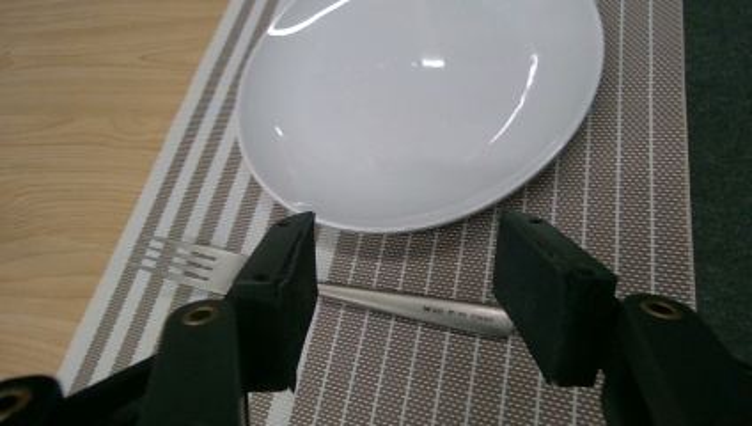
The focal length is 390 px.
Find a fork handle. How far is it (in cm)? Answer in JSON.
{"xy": [417, 309], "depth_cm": 17.4}
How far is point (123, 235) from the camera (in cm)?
24.7
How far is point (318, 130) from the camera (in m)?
0.23
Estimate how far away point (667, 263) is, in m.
0.15
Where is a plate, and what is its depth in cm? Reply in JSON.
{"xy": [417, 107], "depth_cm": 21.6}
